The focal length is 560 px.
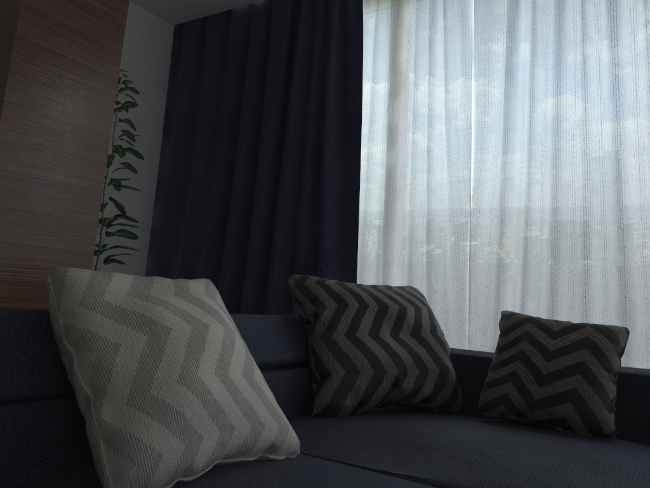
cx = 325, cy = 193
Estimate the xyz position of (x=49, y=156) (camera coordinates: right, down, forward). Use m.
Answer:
(-1.05, -0.14, 2.14)

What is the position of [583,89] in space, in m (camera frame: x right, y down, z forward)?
(1.19, -0.48, 2.60)

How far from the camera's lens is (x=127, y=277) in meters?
1.19

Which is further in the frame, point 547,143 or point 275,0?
point 275,0

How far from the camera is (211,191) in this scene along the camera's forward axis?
3626 millimetres

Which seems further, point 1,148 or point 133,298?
point 1,148

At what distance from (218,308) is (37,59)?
4.64 ft

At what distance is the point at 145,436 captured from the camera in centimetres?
94

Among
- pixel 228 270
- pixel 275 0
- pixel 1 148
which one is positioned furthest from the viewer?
pixel 275 0

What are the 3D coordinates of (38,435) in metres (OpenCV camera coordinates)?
(-0.53, 0.44, 1.03)

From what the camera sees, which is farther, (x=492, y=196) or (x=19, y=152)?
(x=492, y=196)

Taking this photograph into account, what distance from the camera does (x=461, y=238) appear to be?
278 cm

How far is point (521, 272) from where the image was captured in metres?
2.59

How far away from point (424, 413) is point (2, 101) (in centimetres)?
182

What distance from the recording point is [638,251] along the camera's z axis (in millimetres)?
2384

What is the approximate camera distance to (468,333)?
2667 millimetres

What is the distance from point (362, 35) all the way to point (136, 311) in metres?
2.51

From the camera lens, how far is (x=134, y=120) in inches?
149

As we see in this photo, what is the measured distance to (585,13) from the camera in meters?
2.66

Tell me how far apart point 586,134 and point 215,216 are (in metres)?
2.17

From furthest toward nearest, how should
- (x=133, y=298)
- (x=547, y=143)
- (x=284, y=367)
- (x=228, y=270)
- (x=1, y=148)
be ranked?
(x=228, y=270), (x=547, y=143), (x=1, y=148), (x=284, y=367), (x=133, y=298)

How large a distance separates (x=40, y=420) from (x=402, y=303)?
1.24 m

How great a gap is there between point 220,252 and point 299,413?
6.26ft
